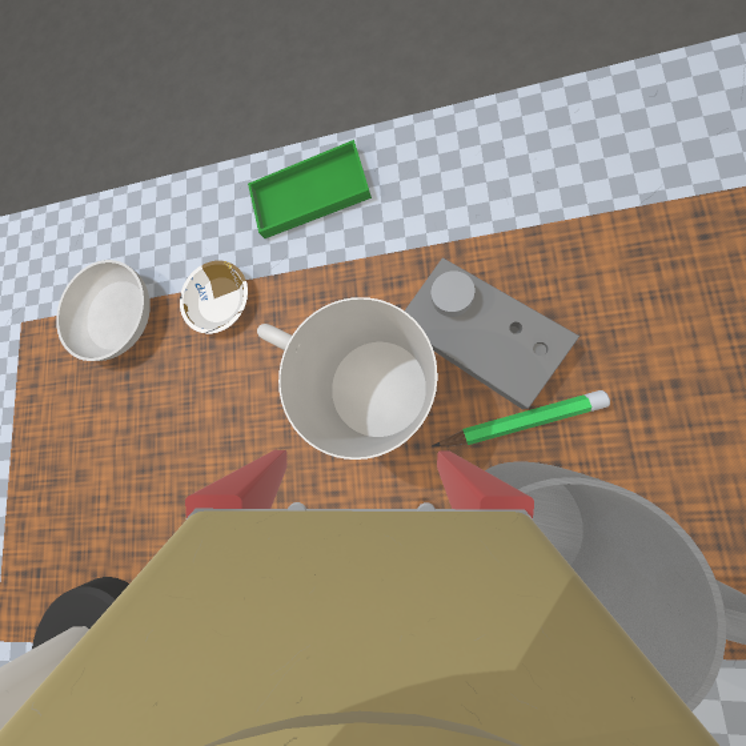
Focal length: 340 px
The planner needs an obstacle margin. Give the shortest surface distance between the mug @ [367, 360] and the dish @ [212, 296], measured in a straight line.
~5.0 cm
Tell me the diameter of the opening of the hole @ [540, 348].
~0.9 cm
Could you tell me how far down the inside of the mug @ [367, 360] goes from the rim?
~6.7 cm
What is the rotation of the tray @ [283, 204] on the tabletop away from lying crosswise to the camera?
~15°
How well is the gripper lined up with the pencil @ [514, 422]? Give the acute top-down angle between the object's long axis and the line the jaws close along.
~17°
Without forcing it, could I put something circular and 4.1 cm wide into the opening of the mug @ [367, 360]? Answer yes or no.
Yes
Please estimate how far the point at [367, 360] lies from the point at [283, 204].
~15.4 cm
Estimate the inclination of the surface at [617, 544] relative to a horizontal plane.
~87°
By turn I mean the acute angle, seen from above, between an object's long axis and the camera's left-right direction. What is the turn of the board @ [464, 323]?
~36°
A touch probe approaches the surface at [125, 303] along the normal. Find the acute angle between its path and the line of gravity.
~0°
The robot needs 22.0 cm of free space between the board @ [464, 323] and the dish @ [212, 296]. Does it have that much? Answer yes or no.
No
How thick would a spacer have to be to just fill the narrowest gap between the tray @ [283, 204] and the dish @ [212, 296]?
~3.3 cm
